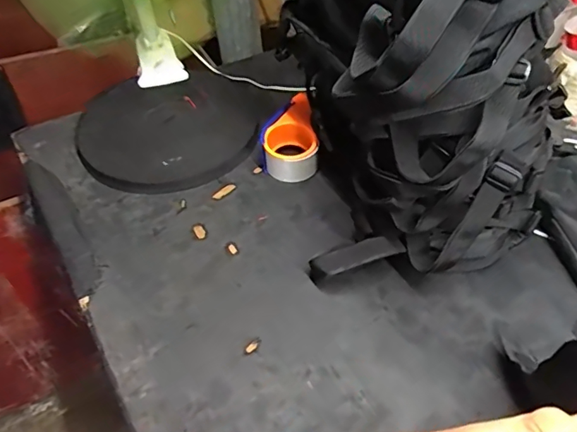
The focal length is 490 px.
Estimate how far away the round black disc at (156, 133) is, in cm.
77.4
